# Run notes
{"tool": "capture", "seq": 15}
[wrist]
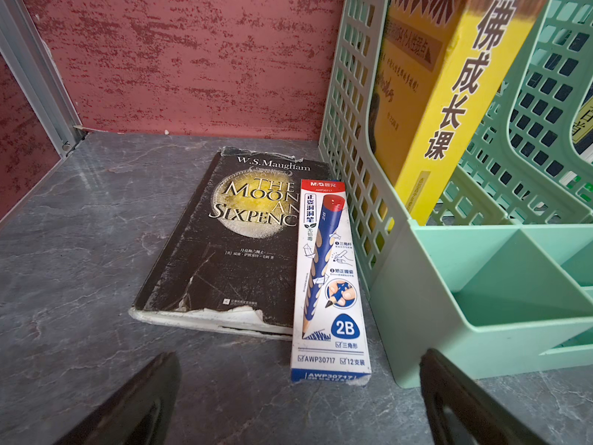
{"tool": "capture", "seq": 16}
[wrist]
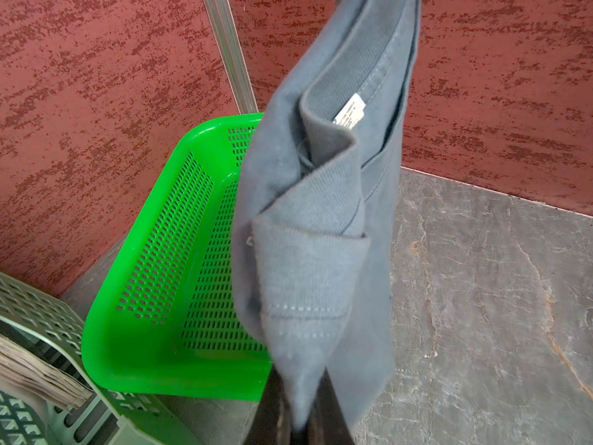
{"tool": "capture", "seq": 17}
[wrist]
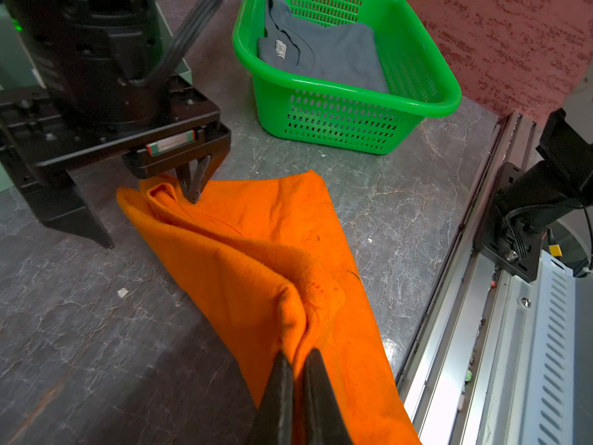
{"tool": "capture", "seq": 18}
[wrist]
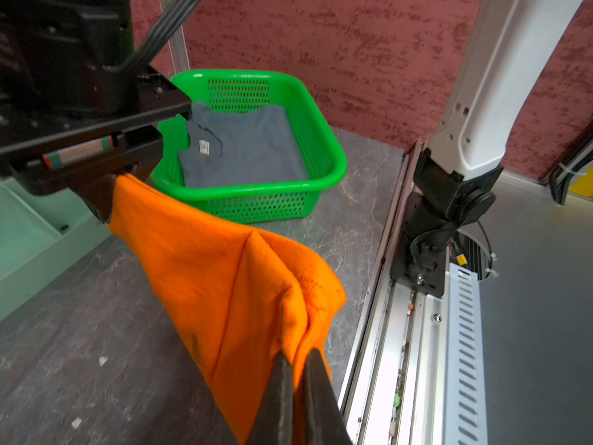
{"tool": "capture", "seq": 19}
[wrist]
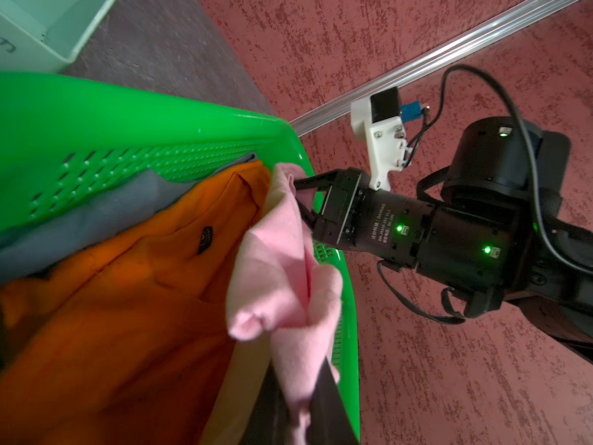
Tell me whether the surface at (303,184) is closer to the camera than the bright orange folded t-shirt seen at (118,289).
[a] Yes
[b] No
b
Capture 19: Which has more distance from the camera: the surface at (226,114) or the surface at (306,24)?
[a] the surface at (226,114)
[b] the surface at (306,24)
b
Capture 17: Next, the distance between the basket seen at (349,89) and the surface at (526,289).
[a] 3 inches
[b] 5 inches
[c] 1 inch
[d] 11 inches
d
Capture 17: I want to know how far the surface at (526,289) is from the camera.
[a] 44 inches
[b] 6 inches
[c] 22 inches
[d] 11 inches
d
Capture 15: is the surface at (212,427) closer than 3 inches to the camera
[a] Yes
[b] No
b
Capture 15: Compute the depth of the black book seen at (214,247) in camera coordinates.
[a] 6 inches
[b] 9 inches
b
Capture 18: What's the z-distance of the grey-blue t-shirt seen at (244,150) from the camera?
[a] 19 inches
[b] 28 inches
a
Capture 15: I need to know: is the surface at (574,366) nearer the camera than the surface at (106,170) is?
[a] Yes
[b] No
a
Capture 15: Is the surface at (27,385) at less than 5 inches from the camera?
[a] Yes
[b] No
b
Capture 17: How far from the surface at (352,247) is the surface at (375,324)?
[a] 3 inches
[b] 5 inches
a
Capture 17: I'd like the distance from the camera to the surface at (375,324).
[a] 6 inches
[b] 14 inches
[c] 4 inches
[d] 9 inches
d
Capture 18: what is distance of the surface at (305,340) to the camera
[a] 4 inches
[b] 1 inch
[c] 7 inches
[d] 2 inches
a
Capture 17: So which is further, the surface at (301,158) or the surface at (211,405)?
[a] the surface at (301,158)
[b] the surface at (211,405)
a
